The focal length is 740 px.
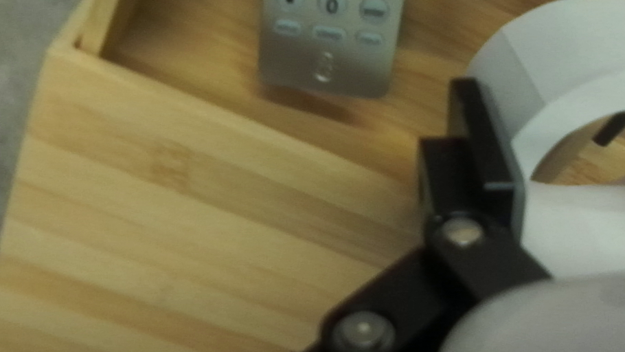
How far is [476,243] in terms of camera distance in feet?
0.36

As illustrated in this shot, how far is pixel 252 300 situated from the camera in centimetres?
30.1

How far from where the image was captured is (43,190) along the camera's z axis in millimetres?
278

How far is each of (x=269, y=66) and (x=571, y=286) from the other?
204mm

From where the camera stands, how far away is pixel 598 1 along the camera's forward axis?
0.535 ft

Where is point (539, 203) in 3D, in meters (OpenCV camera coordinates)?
(0.058, 0.007, 0.185)

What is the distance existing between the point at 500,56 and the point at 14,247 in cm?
21.6

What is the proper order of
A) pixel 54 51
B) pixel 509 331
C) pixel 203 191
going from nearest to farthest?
pixel 509 331 < pixel 54 51 < pixel 203 191

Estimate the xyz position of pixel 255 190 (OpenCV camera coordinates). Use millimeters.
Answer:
(-19, 4, 259)

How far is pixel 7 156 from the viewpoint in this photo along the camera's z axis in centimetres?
52.0

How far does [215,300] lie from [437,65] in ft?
0.42

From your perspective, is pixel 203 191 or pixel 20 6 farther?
pixel 20 6

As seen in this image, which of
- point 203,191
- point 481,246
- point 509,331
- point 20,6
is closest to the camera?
point 509,331

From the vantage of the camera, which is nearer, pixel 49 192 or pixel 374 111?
pixel 49 192

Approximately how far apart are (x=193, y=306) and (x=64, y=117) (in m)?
0.10

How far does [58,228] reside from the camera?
290 mm

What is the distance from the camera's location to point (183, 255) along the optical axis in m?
0.29

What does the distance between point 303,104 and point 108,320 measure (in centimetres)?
12.2

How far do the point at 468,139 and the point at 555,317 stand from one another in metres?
0.06

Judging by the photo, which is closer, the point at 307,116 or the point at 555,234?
the point at 555,234

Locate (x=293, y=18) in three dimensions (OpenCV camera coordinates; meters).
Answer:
(-0.006, -0.056, 0.260)

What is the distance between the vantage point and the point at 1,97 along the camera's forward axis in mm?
480

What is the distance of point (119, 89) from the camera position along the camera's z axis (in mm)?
240
